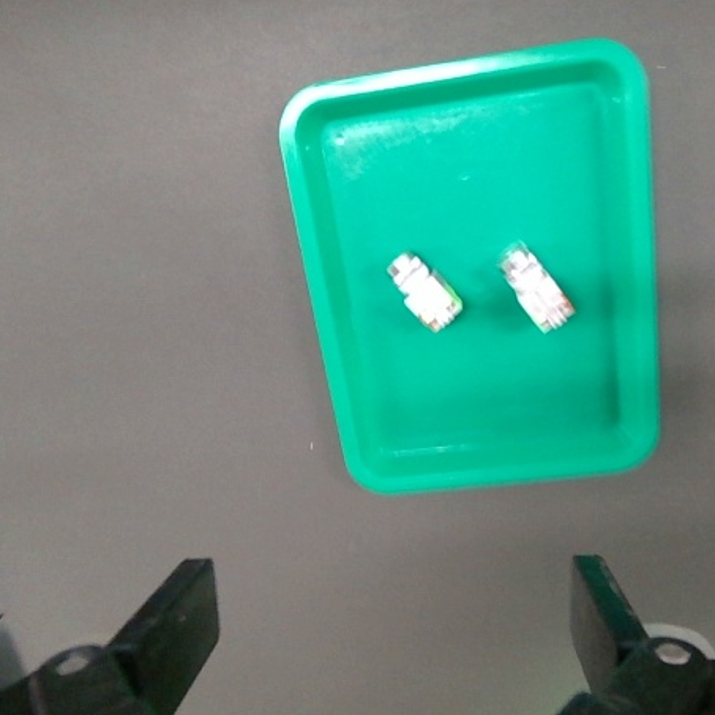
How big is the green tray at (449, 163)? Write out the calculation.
Actual span ≈ 33.2 cm
Edges: (455, 62), (523, 480)
Span in pixels = √((523 - 455)² + (480 - 62)²) = 423 px
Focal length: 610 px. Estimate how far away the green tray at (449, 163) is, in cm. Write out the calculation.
Depth = focal length · actual span / span in pixels = 610 · 33.2 / 423 = 47.9 cm
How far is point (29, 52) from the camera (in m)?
0.463
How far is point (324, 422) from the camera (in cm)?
54.7
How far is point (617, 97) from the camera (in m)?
0.435
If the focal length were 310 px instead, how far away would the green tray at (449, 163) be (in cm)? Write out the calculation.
Depth = focal length · actual span / span in pixels = 310 · 33.2 / 423 = 24.3 cm
